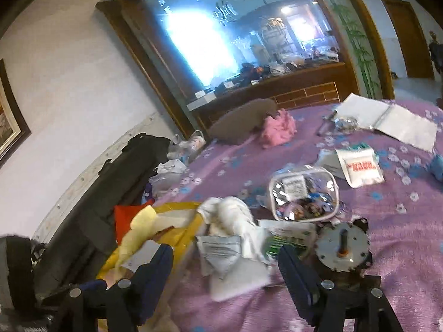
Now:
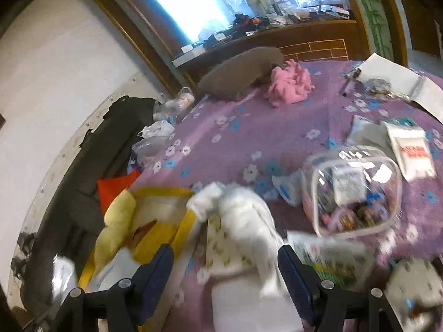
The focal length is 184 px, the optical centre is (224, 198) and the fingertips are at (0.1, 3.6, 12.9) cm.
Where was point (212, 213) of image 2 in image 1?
[214, 216]
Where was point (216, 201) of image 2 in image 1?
[216, 205]
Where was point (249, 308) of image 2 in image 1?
[234, 270]
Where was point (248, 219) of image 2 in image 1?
[233, 212]
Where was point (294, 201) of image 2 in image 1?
[267, 206]
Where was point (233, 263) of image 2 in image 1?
[225, 244]
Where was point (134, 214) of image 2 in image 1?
[155, 223]
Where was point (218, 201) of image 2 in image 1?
[217, 205]
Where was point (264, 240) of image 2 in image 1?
[242, 223]
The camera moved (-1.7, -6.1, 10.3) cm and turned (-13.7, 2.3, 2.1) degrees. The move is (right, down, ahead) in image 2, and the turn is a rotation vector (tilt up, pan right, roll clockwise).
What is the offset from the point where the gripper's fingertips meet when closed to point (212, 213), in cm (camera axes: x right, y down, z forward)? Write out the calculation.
In image 1: (214, 216)
Lens distortion: small
Without the rotation = (214, 216) rotated by (13.7, -2.3, -2.1) degrees = (206, 172)
Parallax in y = 172 - 213 = -41 px
Pixels from centre = 172 - 198 = -26 px
Depth = (focal length × move down - pixels from centre × move ahead) / parallax = (184 × (-6.1) - (-26) × 10.3) / (-41) = (-1122.4 - (-267.8)) / (-41) = -854.6 / (-41) = 20.8 cm
Right of the camera = (x - centre x) × depth / focal length = (212 - 224) × 20.8 / 184 = -1.4 cm
Down from the camera = (y - centre y) × depth / focal length = (213 - 198) × 20.8 / 184 = 1.7 cm
From the fingertips = (right, down, depth) - fingertips = (-1.4, 1.7, 20.8) - (0.1, 3.6, 12.9) = (-1.5, -1.9, 7.9) cm
Between the fingers? no
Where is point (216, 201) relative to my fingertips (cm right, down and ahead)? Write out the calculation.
In image 1: (216, 205)
Lens distortion: small
Without the rotation = (216, 205) rotated by (13.7, -2.3, -2.1) degrees = (208, 161)
Parallax in y = 161 - 201 = -40 px
Pixels from centre = 161 - 198 = -37 px
Depth = (focal length × move down - pixels from centre × move ahead) / parallax = (184 × (-6.1) - (-37) × 10.3) / (-40) = (-1122.4 - (-381.1)) / (-40) = -741.3 / (-40) = 18.5 cm
Right of the camera = (x - centre x) × depth / focal length = (216 - 224) × 18.5 / 184 = -0.8 cm
Down from the camera = (y - centre y) × depth / focal length = (201 - 198) × 18.5 / 184 = 0.3 cm
From the fingertips = (right, down, depth) - fingertips = (-0.8, 0.3, 18.5) - (0.1, 3.6, 12.9) = (-0.9, -3.3, 5.6) cm
Between the fingers? no
